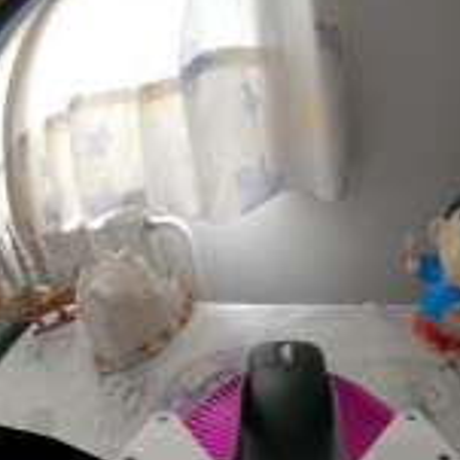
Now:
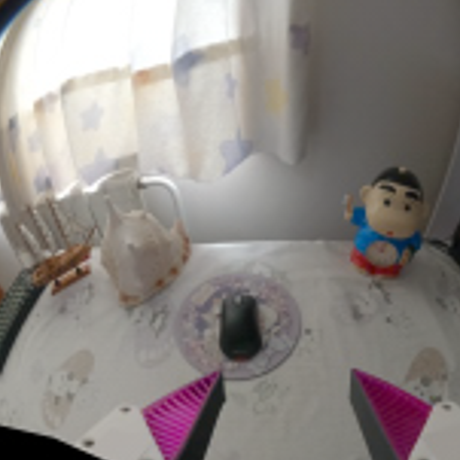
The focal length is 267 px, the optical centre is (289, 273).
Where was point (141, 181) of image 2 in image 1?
[150, 220]
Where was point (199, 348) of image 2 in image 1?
hidden
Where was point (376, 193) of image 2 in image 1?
[455, 227]
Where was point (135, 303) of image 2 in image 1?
[110, 368]
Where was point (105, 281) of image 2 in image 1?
[83, 333]
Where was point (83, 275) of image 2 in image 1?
[69, 321]
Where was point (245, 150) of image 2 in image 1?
[272, 186]
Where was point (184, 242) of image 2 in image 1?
[186, 298]
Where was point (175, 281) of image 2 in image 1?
[164, 349]
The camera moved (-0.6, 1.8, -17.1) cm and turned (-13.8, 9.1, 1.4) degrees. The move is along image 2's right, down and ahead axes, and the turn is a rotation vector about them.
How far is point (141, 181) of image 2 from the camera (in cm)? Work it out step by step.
In image 1: (150, 220)
Lens distortion: too large to triangulate
Depth ~ 65.0 cm
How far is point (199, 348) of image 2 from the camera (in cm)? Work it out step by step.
In image 1: hidden, so can't triangulate
Depth ~ 41.5 cm
